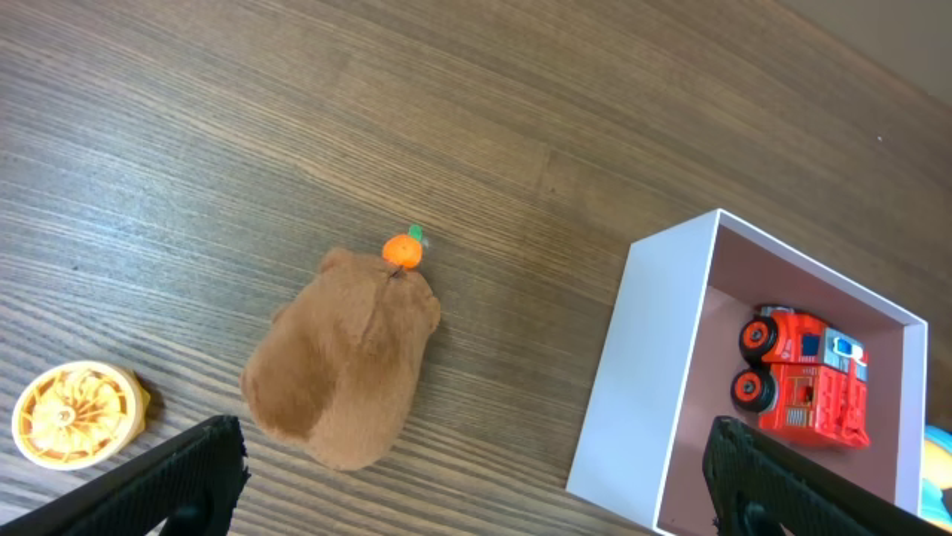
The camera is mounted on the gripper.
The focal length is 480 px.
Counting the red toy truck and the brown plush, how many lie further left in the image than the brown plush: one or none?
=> None.
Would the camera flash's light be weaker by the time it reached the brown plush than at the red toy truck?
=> No.
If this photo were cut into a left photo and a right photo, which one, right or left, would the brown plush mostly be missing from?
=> Right.
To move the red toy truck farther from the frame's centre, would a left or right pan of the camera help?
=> Left.
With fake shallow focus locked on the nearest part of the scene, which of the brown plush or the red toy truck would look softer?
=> The red toy truck.
